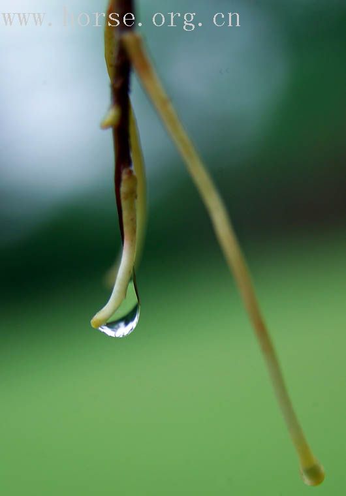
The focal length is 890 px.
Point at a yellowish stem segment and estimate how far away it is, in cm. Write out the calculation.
Pixel: (227, 248)
Endpoints: (132, 32), (318, 483)
Apparent size = sqrt((318 - 132)^2 + (483 - 32)^2) = 488 px
True size ≈ 2.9 cm
Depth = focal length * true size / apparent size = 890 * 2.9 / 488 = 5.3 cm
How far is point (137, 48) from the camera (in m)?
0.052
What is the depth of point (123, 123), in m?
0.060
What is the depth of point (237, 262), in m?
0.054
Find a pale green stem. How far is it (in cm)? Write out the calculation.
Pixel: (126, 249)
Endpoints: (106, 322), (132, 171)
Apparent size = sqrt((132 - 106)^2 + (322 - 171)^2) = 153 px
True size ≈ 1.1 cm
Depth = focal length * true size / apparent size = 890 * 1.1 / 153 = 6.4 cm
